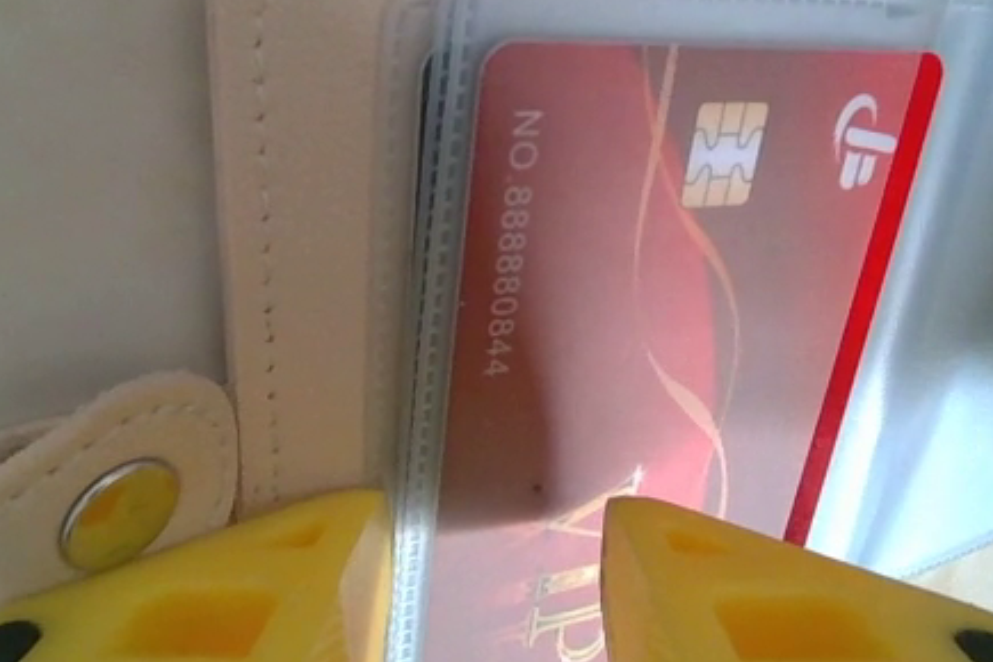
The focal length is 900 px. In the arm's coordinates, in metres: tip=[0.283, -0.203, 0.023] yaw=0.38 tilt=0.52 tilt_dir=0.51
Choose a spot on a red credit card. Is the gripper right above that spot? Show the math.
Red credit card: at (688, 211)
Where the gripper would land: (477, 513)
Offset right in the image ≈ 0.023 m
Offset up in the image ≈ 0.032 m
Image right, in the arm's axes = (cos(yaw), sin(yaw)) = (cos(0.38), sin(0.38)) = (0.929, 0.371)
Image up, in the arm's axes = (-sin(yaw), cos(yaw)) = (-0.371, 0.929)
Move = offset right × image right + offset up × image up = 0.023 × (0.929, 0.371) + 0.032 × (-0.371, 0.929) = (0.009, 0.038) m
Goal = tip + move = (0.283, -0.203) + (0.009, 0.038) = (0.292, -0.165) m
Length of the move = √(0.009² + 0.038²) = 0.039 m
Lined up (within 0.02 m)? 0.039 ≥ 0.02, so no
